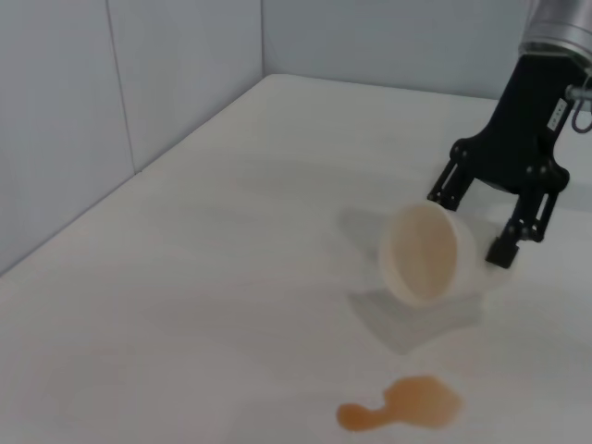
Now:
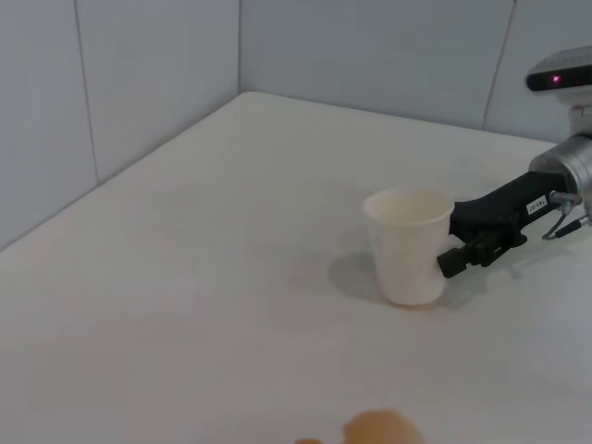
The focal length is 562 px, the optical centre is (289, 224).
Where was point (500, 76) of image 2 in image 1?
hidden
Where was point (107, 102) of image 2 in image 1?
[139, 92]
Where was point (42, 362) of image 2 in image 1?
[98, 340]
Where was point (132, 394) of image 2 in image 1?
[184, 367]
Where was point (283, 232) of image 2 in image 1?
[315, 210]
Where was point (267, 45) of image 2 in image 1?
[289, 27]
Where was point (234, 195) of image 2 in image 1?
[265, 177]
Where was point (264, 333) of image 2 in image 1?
[303, 307]
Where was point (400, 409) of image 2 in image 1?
[439, 373]
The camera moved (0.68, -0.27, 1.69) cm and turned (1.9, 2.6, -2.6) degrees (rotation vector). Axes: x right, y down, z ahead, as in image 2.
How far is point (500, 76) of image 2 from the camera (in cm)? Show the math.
Match in image 1: hidden, so can't triangulate
Estimated depth ~ 84.3 cm
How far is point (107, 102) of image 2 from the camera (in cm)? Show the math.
Match in image 1: (139, 92)
Lens distortion: small
With the camera's turn undone = (139, 92) rotated by (-1.9, -2.6, 2.6) degrees = (118, 103)
Shift in x = 118 - 107 = 11 px
Pixels from centre = 118 - 289 = -171 px
Depth = (focal length * move right - pixels from centre * move ahead) / shift = (562 * 0.68 - (-171) * 1.69) / 11 = (382.16 - (-288.99)) / 11 = 671.15 / 11 = 61.0 cm
